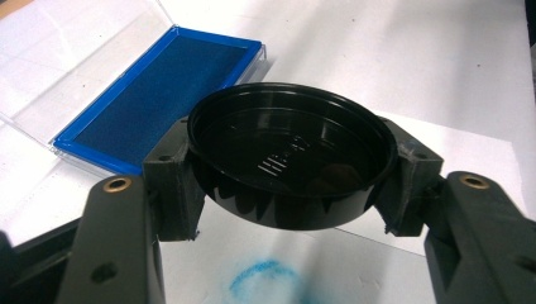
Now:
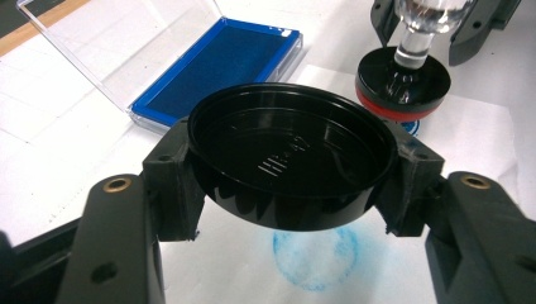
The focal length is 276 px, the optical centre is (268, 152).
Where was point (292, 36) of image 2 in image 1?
[253, 47]
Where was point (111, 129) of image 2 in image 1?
[34, 167]
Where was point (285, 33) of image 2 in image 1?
[244, 44]
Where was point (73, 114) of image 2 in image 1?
out of view
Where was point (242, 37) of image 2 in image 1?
[195, 49]
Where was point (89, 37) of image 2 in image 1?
[20, 48]
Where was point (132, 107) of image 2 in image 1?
[54, 142]
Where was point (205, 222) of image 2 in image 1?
hidden
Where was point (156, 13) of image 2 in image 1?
[102, 19]
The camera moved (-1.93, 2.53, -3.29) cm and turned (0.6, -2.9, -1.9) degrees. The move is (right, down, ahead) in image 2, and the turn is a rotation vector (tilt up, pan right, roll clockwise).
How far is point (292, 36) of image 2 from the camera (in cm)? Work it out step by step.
Same point in image 1: (253, 47)
Lens distortion: small
Corrected for the turn = (253, 47) rotated by (-0.6, 2.9, 1.9) degrees = (270, 50)
Disparity in x = 270 − 292 = -22 px
Pixels from centre = 270 − 268 = 2 px
Depth = (focal length × move right − pixels from centre × move ahead) ÷ disparity = (276 × (-1.93) − 2 × (-3.29)) ÷ (-22) = (-532.68 − (-6.58)) ÷ (-22) = -526.1 ÷ (-22) = 23.9 cm
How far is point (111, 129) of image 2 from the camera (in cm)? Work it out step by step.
Same point in image 1: (34, 167)
Lens distortion: small
Corrected for the turn = (34, 167) rotated by (-0.6, 2.9, 1.9) degrees = (57, 162)
Disparity in x = 57 − 111 = -54 px
Pixels from centre = 57 − 268 = -211 px
Depth = (focal length × move right − pixels from centre × move ahead) ÷ disparity = (276 × (-1.93) − (-211) × (-3.29)) ÷ (-54) = (-532.68 − 694.19) ÷ (-54) = -1226.87 ÷ (-54) = 22.7 cm
